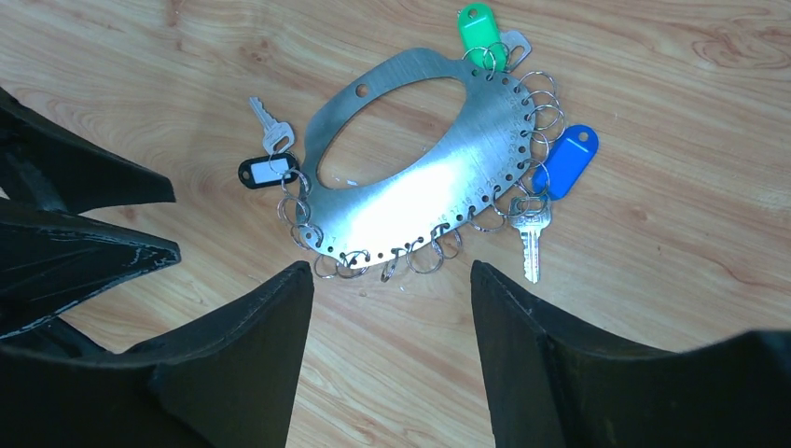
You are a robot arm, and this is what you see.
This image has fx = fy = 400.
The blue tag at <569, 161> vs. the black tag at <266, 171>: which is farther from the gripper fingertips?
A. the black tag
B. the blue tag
A

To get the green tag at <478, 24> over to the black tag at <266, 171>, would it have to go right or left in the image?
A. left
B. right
A

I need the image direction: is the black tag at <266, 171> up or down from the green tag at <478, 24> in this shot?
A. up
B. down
B

